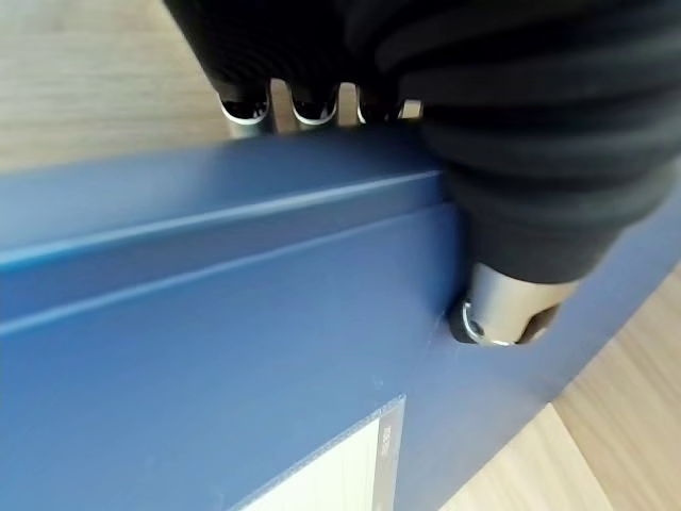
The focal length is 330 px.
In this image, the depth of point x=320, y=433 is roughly 97 millimetres.
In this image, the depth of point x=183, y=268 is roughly 53 millimetres.
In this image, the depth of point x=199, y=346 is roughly 61 millimetres.
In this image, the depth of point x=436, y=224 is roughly 73 millimetres.
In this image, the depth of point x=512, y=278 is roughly 73 millimetres.
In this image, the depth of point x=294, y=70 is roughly 70 millimetres.
